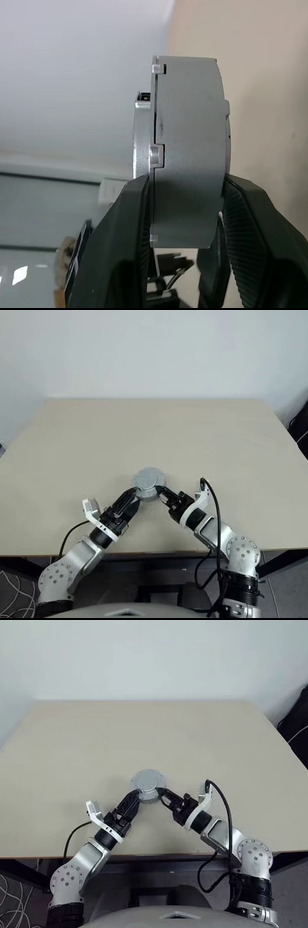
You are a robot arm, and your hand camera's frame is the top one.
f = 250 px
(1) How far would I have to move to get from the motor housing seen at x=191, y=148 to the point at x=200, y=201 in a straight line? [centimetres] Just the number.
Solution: 2.0
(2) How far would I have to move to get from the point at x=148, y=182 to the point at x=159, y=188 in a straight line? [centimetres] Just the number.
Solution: 0.6
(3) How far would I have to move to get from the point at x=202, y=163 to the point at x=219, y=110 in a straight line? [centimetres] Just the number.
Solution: 2.2
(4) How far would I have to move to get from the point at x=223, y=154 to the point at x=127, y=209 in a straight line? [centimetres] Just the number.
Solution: 4.2
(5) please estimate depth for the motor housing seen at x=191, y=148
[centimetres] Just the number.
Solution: 9.2
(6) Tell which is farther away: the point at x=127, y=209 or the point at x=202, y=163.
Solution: point at x=202, y=163
